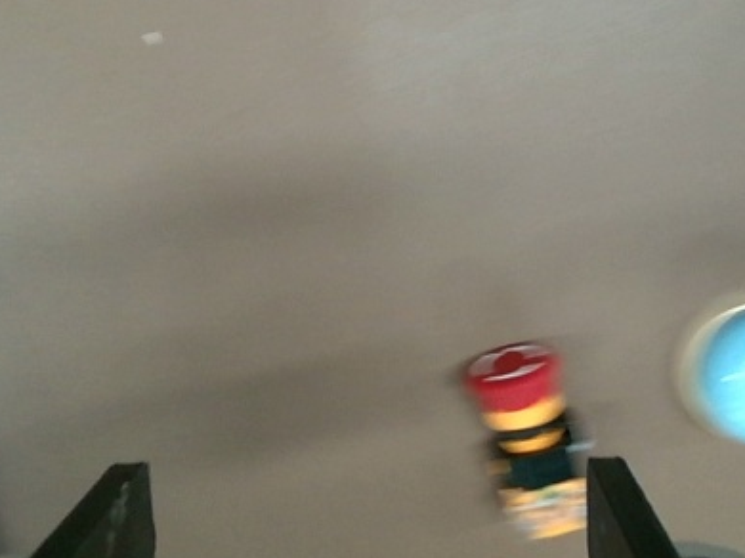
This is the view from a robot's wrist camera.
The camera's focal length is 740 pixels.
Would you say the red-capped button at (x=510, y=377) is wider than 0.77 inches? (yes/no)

yes

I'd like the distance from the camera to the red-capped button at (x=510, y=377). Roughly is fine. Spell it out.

twelve inches

